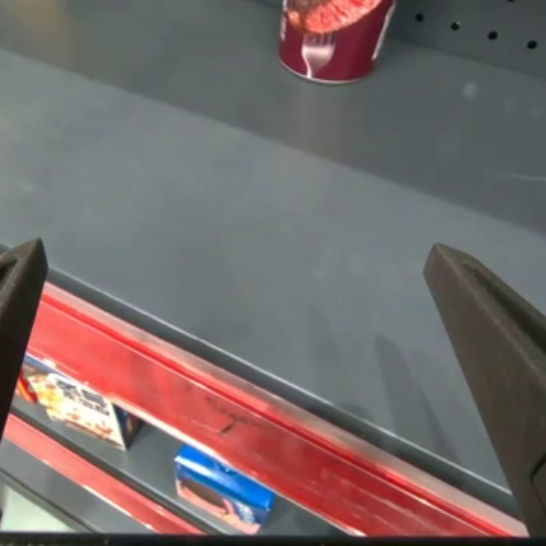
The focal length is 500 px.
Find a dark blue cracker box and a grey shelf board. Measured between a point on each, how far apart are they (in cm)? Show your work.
Dark blue cracker box: at (214, 486), depth ≈ 48.3 cm
Grey shelf board: at (241, 196), depth ≈ 29.7 cm
Difference across the image ≈ 25.5 cm
Depth difference = 48.3 − 29.7 = 18.6 cm
Total distance = √(difference across the image² + depth difference²) = √(25.5² + 18.6²) = 31.6 cm
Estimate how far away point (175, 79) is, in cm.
36.8
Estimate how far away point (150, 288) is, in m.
0.25
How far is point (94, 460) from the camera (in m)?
0.60
